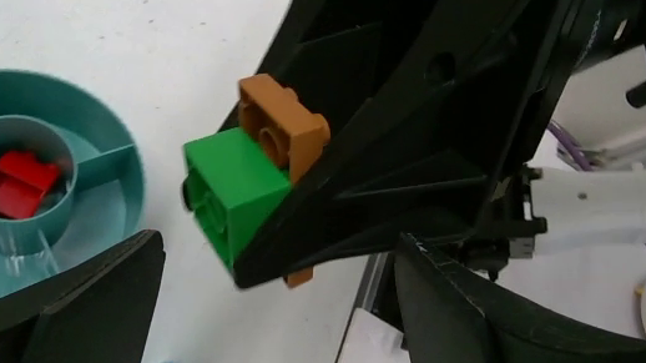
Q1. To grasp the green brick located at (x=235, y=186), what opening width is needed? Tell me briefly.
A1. To fit around the green brick located at (x=235, y=186), the fingers should spread 1.3 in.

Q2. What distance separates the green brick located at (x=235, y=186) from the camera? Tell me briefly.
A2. From the viewpoint of this photo, the green brick located at (x=235, y=186) is 5.2 in away.

